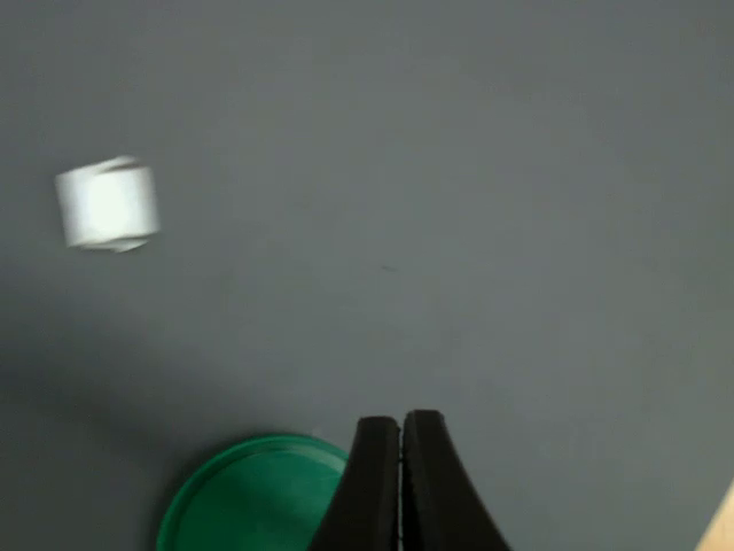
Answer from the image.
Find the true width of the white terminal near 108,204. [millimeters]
approx. 32 millimeters
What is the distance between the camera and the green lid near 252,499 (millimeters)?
approx. 255 millimeters
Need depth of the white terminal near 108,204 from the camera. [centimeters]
approx. 23.7 centimeters
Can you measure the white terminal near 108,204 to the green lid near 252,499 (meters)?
approx. 0.117 meters
